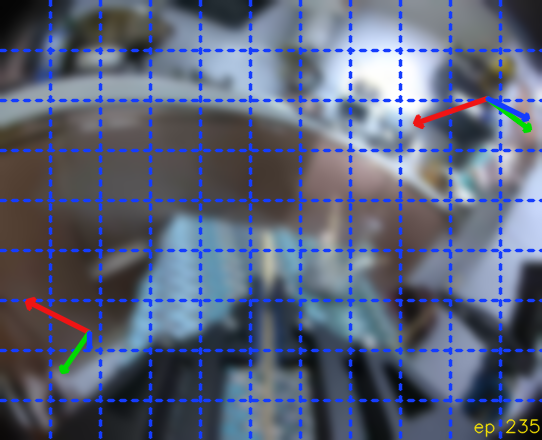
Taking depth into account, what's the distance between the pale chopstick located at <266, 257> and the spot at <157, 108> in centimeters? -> 35.1 cm
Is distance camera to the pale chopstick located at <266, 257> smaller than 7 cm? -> nope
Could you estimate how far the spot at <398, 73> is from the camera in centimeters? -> 107.0 cm
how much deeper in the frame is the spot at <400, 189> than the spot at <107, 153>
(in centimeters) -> 68.2 cm
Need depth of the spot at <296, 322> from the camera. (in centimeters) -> 7.7 cm
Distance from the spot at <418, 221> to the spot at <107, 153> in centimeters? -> 130.6 cm
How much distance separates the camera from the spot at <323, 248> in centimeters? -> 42.5 cm
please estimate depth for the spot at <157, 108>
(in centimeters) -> 29.5 cm
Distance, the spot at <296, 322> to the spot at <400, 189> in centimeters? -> 114.1 cm
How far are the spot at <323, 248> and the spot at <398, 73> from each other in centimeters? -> 172.4 cm
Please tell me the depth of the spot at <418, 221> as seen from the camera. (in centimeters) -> 93.5 cm
